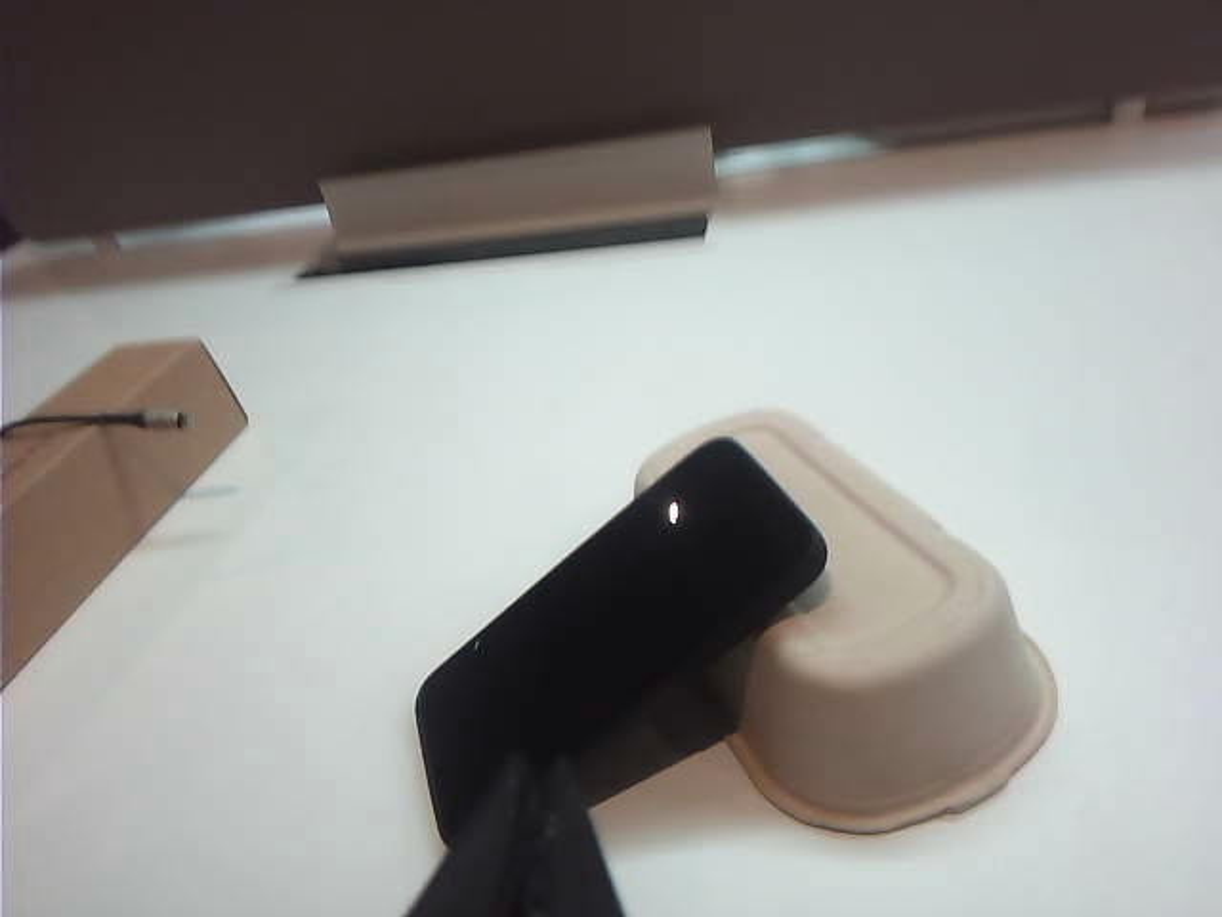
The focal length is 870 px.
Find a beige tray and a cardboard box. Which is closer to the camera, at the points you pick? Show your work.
Beige tray: at (892, 702), depth ≈ 26.1 cm
Cardboard box: at (86, 488), depth ≈ 46.0 cm
Compare the depths: 26.1 < 46.0
Closer: beige tray
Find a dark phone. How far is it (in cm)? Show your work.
Location: (707, 554)
Edge pixels: (429, 783), (783, 493)
Apparent span = √((783 - 429)² + (783 - 493)²) = 458 px
Physical span ≈ 16.2 cm
Depth = focal length × physical span / apparent span = 870 × 16.2 / 458 = 30.8 cm
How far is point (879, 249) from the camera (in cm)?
59.8
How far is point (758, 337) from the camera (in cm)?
53.4
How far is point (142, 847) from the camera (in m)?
0.325
